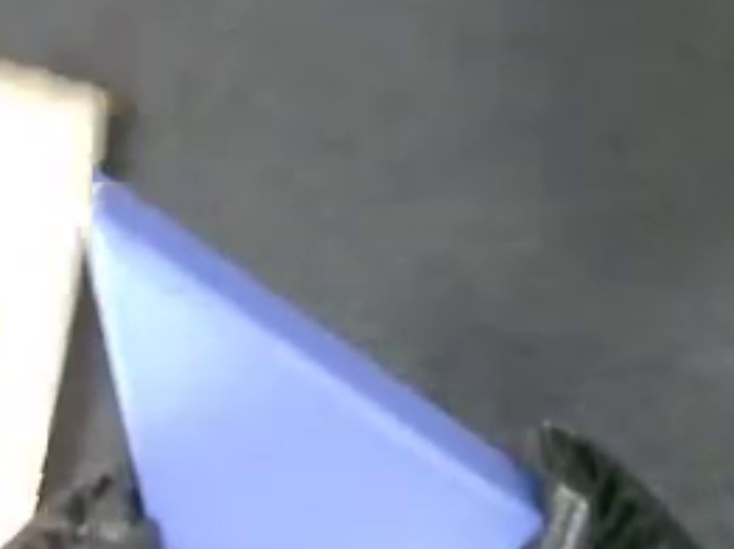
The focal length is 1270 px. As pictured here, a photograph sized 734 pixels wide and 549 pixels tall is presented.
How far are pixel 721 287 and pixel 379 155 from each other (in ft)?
0.15

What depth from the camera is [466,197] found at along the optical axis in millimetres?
155

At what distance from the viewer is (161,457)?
0.12m

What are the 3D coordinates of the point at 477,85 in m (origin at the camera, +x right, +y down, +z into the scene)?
(0.013, -0.022, 0.148)

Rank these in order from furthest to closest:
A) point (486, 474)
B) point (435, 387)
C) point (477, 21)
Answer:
point (435, 387), point (477, 21), point (486, 474)

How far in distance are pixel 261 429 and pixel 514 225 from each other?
0.06 m

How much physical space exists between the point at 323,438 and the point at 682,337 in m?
0.07

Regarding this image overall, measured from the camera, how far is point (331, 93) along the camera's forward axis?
14.9 cm

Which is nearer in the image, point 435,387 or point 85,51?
point 85,51

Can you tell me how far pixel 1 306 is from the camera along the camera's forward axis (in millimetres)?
166

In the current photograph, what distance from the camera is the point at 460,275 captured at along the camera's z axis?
161mm

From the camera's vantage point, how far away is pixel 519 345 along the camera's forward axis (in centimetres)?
16.7

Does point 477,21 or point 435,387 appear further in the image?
point 435,387

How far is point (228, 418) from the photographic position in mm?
112

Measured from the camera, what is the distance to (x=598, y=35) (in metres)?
0.14

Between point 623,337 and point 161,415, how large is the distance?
2.89 inches

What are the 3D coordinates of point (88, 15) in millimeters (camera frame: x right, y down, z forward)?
(-32, -30, 146)

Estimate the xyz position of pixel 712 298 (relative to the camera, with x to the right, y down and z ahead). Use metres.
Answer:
(0.044, 0.003, 0.161)

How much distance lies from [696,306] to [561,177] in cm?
2.6

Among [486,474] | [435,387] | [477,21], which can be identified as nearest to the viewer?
[486,474]

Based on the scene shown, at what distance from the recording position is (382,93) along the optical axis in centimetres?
14.9

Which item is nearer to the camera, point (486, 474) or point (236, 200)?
point (486, 474)
